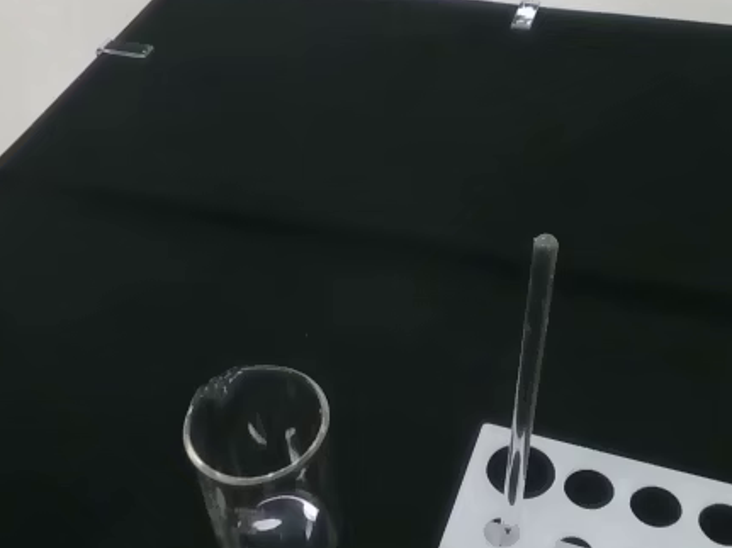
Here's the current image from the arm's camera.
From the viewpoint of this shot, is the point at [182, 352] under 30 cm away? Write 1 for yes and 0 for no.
0

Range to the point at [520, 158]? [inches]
30.1

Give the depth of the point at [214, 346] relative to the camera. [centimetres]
65.0

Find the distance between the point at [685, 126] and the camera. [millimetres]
780

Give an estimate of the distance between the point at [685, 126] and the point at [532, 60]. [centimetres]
14.6

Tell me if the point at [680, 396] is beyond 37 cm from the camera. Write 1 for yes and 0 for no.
1

